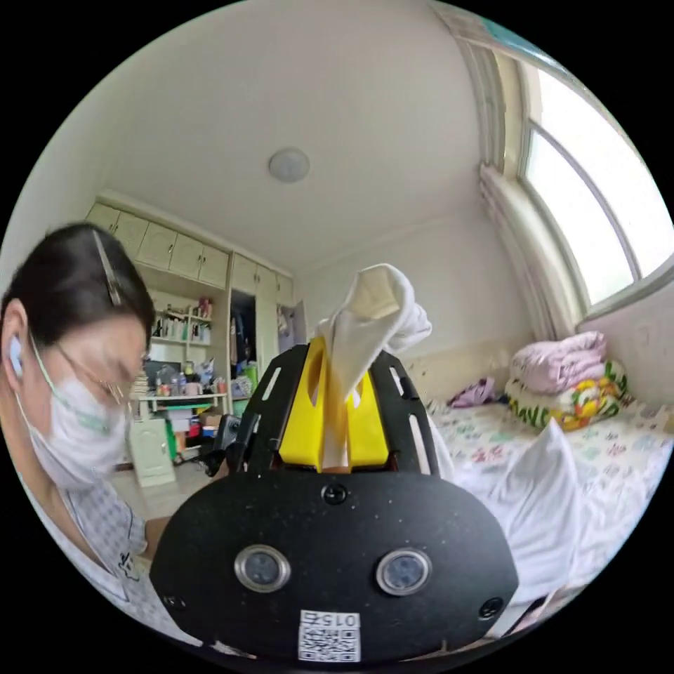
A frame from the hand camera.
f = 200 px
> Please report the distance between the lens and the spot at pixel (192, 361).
206.8 centimetres
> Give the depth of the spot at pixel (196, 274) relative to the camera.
190.8 centimetres
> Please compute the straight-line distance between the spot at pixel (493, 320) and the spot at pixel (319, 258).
255.5 centimetres
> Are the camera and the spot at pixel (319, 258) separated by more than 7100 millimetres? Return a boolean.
false
